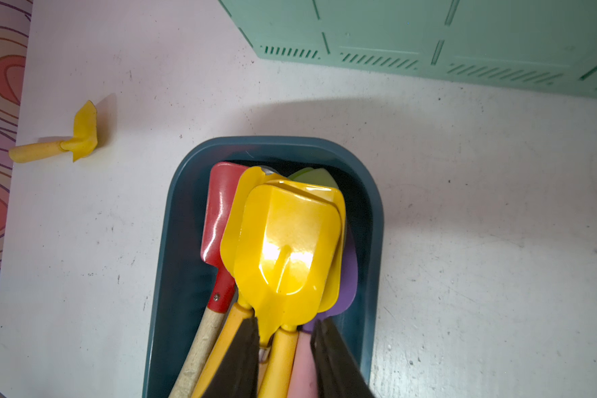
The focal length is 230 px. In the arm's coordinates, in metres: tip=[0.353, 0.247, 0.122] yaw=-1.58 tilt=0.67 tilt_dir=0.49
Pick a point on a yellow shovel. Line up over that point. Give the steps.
Yellow shovel: at (287, 246)
Going straight down, the gripper lands at: (325, 294)
Offset right in the image ≈ -0.024 m
Offset up in the image ≈ 0.030 m
Image right, in the arm's axes = (cos(yaw), sin(yaw)) = (cos(-1.58), sin(-1.58)) = (-0.009, -1.000)
Image up, in the arm's axes = (-sin(yaw), cos(yaw)) = (1.000, -0.009)
Move = offset right * image right + offset up * image up = -0.024 * (-0.009, -1.000) + 0.030 * (1.000, -0.009) = (0.030, 0.024) m
Target = tip + move = (0.353, 0.247) + (0.030, 0.024) = (0.383, 0.271) m
Length of the move = sqrt(0.030^2 + 0.024^2) = 0.038 m
Lined up before the move (within 0.02 m)? 0.038 >= 0.02, so no
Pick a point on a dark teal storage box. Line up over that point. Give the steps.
Dark teal storage box: at (178, 246)
Going straight down, the gripper lands at: (325, 294)
Offset right in the image ≈ -0.130 m
Offset up in the image ≈ 0.026 m
Image right, in the arm's axes = (cos(yaw), sin(yaw)) = (cos(-1.58), sin(-1.58)) = (-0.009, -1.000)
Image up, in the arm's axes = (-sin(yaw), cos(yaw)) = (1.000, -0.009)
Move = offset right * image right + offset up * image up = -0.130 * (-0.009, -1.000) + 0.026 * (1.000, -0.009) = (0.027, 0.130) m
Target = tip + move = (0.353, 0.247) + (0.027, 0.130) = (0.380, 0.377) m
Length of the move = sqrt(0.027^2 + 0.130^2) = 0.133 m
Lined up before the move (within 0.02 m)? 0.133 >= 0.02, so no
